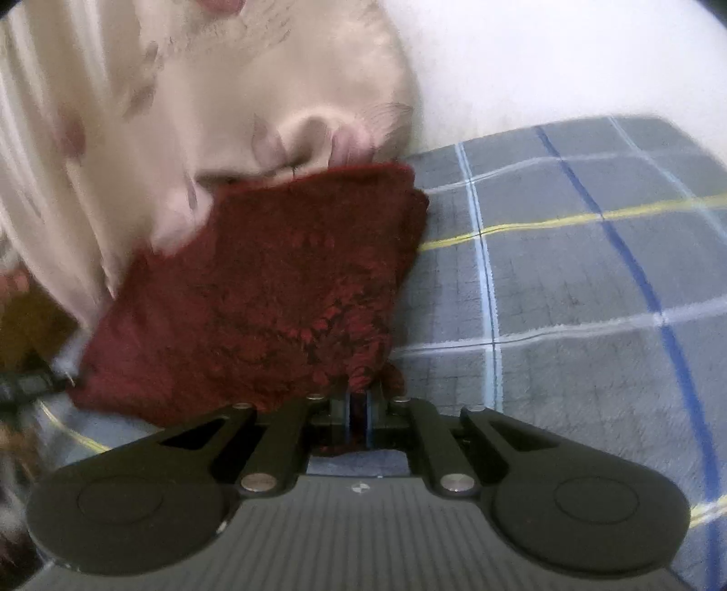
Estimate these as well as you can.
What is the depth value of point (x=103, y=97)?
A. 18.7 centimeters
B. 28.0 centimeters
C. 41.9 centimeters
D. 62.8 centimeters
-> C.
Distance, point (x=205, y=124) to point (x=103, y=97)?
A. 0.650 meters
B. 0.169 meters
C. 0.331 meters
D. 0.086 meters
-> C.
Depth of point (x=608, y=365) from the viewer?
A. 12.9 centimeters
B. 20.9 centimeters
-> A.
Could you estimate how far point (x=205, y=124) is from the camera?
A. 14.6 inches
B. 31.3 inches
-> A.
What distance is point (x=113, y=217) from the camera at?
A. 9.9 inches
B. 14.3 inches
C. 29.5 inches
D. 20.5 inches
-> D.
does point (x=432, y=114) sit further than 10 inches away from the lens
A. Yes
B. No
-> A.
